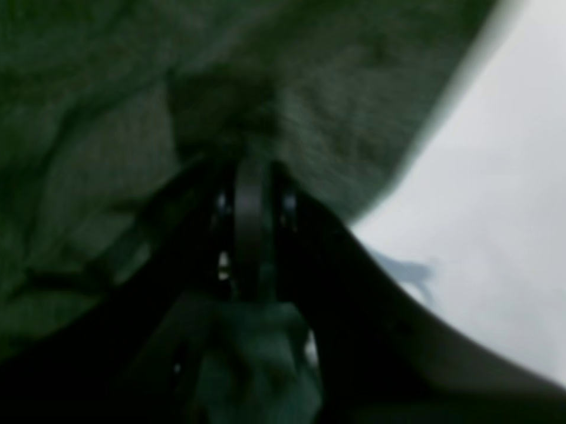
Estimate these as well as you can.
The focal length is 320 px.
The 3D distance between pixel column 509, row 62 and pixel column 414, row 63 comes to 3 cm.
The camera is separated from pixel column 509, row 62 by 12 cm.
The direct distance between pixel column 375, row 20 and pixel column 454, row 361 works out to 10 cm.
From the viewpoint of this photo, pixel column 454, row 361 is 5 cm away.
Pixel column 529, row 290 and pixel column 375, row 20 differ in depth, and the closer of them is pixel column 375, row 20.
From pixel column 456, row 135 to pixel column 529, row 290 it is 10 cm.
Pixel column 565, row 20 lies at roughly 11 cm from the camera.
